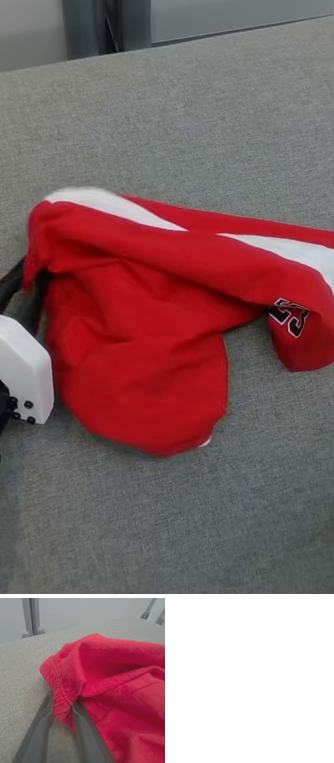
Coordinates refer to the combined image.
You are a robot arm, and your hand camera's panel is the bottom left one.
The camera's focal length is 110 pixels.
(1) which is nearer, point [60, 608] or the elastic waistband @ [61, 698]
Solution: elastic waistband @ [61, 698]
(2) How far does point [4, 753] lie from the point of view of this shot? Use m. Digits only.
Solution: 0.081
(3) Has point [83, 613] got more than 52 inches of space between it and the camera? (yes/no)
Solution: No.
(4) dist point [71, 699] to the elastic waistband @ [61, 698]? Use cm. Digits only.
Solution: 0.9
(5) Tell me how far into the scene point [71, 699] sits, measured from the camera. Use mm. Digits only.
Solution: 88
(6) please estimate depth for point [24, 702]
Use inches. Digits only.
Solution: 4.6
